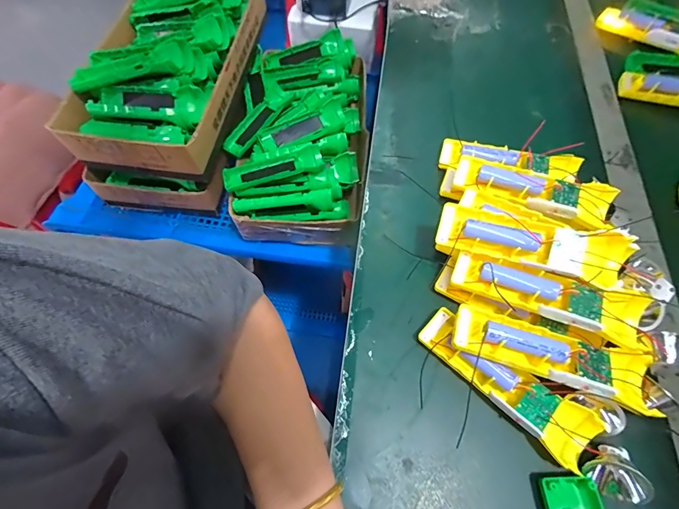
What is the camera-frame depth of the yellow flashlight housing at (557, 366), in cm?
30.8
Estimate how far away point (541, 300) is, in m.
0.312
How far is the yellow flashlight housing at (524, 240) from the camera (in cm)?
33.3
